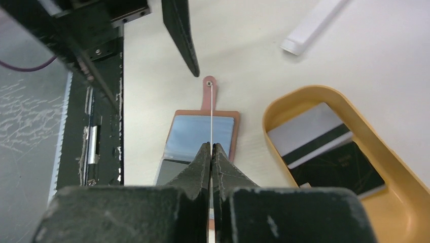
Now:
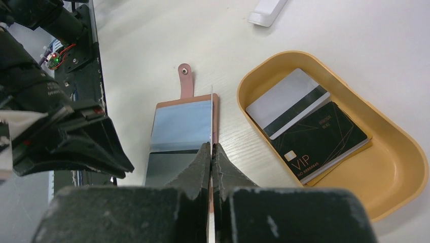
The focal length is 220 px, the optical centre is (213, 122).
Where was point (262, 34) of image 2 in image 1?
[291, 61]
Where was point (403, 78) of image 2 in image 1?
[425, 131]
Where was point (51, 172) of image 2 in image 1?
[58, 160]
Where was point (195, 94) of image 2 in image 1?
[217, 108]
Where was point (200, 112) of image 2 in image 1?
[219, 127]
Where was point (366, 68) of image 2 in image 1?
[389, 113]
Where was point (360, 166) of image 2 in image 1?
[373, 210]
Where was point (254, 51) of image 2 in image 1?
[281, 77]
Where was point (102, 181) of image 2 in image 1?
[109, 178]
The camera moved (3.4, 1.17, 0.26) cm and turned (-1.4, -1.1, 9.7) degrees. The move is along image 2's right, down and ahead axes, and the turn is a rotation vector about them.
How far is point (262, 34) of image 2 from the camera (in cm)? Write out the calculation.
In image 1: (291, 61)
Lens distortion: small
Without the rotation = (291, 61) rotated by (1.4, 1.1, -9.7) degrees = (284, 42)
Shift in x = 284 - 262 = 22 px
Pixels from centre = 284 - 213 = 71 px
Depth = (focal length * move right - pixels from centre * move ahead) / shift = (220 * 3.4 - 71 * 0.26) / 22 = (748 - 18.46) / 22 = 729.54 / 22 = 33.2 cm
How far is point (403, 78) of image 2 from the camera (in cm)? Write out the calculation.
In image 1: (425, 131)
Lens distortion: small
Without the rotation = (425, 131) rotated by (1.4, 1.1, -9.7) degrees = (432, 89)
Shift in x = 432 - 403 = 29 px
Pixels from centre = 432 - 213 = 219 px
Depth = (focal length * move right - pixels from centre * move ahead) / shift = (220 * 3.4 - 219 * 0.26) / 29 = (748 - 56.94) / 29 = 691.06 / 29 = 23.8 cm
